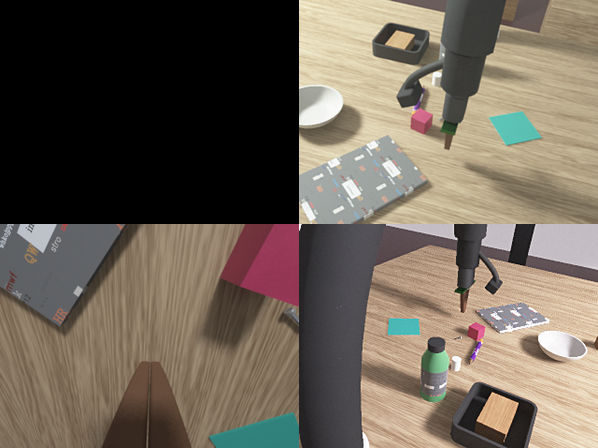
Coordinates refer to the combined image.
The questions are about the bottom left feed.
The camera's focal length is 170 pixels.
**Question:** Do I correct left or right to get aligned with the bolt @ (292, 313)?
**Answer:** The answer is right.

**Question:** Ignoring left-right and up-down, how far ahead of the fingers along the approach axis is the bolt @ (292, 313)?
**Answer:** Approx. 1.8 centimeters.

